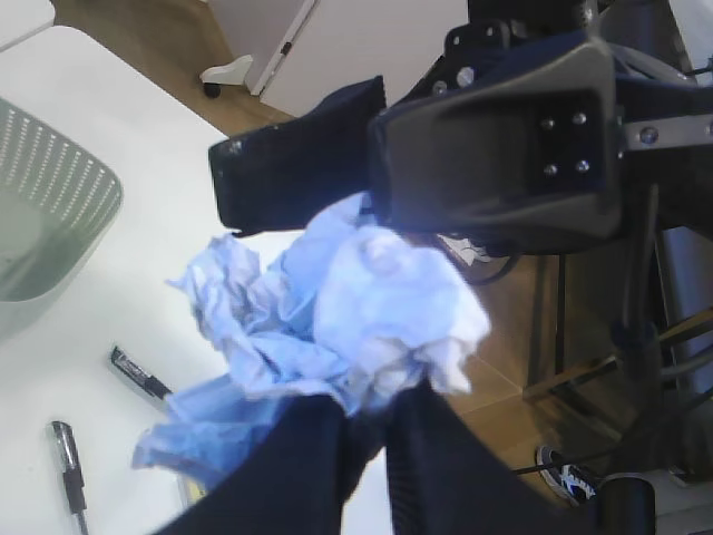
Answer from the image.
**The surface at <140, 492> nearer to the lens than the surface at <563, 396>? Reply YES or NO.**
YES

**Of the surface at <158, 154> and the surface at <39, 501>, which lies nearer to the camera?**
the surface at <39, 501>

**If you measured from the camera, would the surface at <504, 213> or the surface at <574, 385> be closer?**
the surface at <504, 213>

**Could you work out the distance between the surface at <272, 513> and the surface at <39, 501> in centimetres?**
41.2 centimeters

